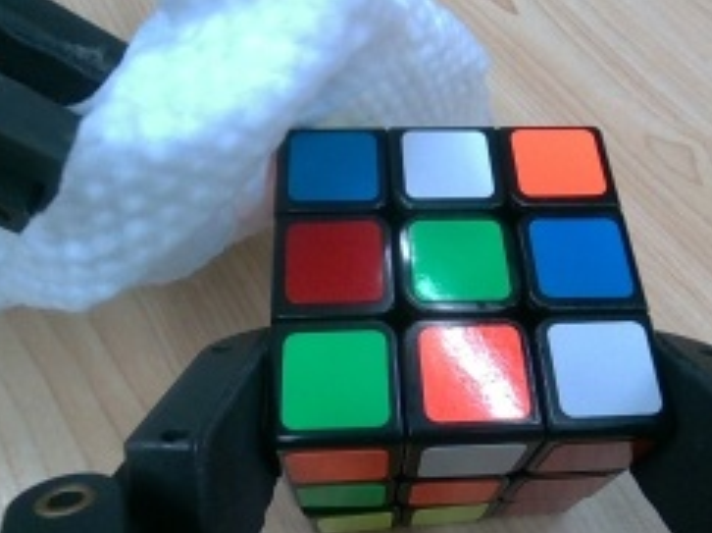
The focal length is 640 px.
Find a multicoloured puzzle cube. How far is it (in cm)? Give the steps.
Location: (466, 404)
Edges: (276, 332), (649, 325)
Size in the image = √((649 - 276)² + (332 - 325)²) = 373 px
Actual size ≈ 5.0 cm
Distance = focal length · actual size / size in the image = 640 · 5.0 / 373 = 8.6 cm
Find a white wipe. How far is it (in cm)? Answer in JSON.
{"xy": [245, 66], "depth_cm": 9.6}
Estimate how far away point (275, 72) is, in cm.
9.8
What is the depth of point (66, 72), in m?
0.09
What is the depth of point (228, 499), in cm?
7.2
